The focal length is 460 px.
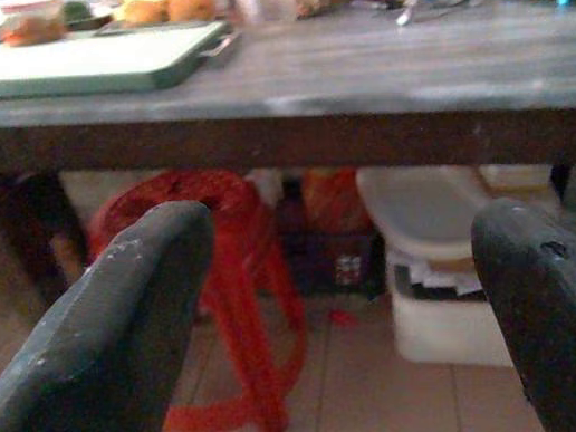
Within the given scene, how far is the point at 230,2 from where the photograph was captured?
771mm

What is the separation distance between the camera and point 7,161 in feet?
1.856

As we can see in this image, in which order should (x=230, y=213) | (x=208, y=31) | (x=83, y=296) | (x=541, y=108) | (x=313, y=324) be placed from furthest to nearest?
(x=313, y=324), (x=230, y=213), (x=208, y=31), (x=541, y=108), (x=83, y=296)

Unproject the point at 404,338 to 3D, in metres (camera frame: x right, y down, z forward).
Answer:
(0.245, 0.257, 0.950)

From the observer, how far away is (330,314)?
112.3 cm

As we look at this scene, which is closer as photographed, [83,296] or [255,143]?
[83,296]

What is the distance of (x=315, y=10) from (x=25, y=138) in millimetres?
491

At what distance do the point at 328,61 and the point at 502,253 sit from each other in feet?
1.564

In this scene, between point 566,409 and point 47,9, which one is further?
point 47,9

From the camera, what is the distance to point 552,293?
6.8 centimetres

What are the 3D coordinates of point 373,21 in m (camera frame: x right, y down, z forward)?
(0.131, -0.299, 0.682)

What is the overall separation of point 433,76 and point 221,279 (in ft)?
1.405

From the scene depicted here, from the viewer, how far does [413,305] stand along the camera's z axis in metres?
0.874

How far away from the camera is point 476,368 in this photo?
37.82 inches

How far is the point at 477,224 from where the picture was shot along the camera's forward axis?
9.8 centimetres

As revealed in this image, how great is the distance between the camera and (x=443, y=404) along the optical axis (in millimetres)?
911

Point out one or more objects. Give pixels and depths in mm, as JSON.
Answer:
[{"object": "white box", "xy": [442, 306], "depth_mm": 863}]

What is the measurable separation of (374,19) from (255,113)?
369mm
